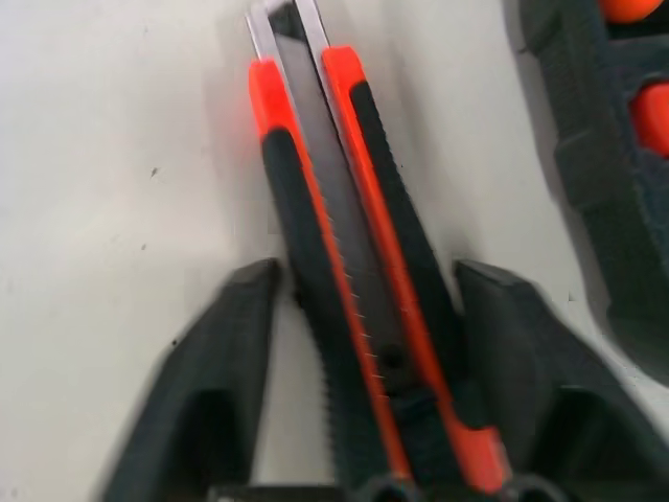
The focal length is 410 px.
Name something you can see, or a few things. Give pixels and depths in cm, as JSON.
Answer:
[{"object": "orange-and-black utility knife", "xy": [345, 240], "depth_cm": 9.8}]

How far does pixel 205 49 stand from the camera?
105 millimetres

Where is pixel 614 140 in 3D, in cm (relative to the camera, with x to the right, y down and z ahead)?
(6.1, -2.4, 8.8)

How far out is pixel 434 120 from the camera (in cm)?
10.6

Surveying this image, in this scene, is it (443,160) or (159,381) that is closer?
(159,381)

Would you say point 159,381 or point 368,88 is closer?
point 159,381

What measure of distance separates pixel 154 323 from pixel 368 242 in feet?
0.18

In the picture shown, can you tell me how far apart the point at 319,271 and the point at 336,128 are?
3.6 centimetres

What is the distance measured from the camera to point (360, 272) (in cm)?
9.8

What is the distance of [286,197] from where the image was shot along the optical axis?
0.09 m

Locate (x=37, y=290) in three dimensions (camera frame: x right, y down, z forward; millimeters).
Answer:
(-69, 9, 95)

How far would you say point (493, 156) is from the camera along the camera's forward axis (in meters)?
0.11

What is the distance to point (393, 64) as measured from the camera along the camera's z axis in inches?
4.24

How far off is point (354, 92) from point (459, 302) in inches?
2.24

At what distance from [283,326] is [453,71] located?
0.08 metres

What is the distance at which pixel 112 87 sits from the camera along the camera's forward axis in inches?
4.03

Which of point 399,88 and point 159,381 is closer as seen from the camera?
point 159,381

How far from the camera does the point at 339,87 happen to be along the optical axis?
9.8 cm
